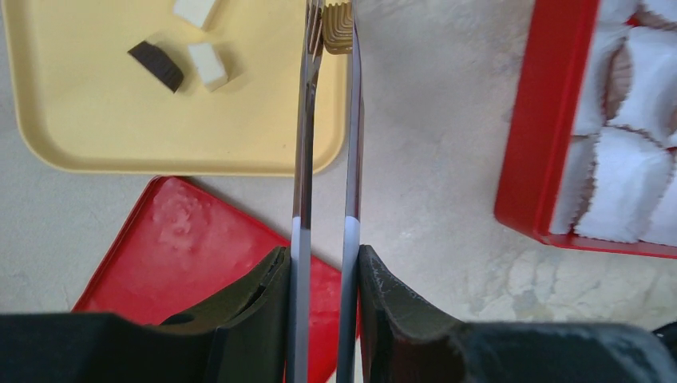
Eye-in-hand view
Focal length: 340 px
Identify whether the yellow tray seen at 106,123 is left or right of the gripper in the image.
Relative to the gripper, the yellow tray seen at 106,123 is on the left.
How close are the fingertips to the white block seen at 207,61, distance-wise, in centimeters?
The straight-line distance between the gripper tips and the white block seen at 207,61 is 15.6 centimeters.
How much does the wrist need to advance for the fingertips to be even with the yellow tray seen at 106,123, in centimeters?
The gripper's remaining advance to be level with the yellow tray seen at 106,123 is 12.1 centimeters.
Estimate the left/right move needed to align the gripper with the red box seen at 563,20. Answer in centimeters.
Centering the tool tip on the red box seen at 563,20 calls for a sideways translation of 15.5 centimeters right.
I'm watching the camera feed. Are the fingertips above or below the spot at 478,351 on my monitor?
In the photo, the fingertips are above the spot at 478,351.
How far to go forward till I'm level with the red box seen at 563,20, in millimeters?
Depth-wise, along the approach, the red box seen at 563,20 lies in front of the fingers by 158 millimeters.
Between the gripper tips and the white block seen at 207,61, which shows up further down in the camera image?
In the camera image, the gripper tips appear further down.
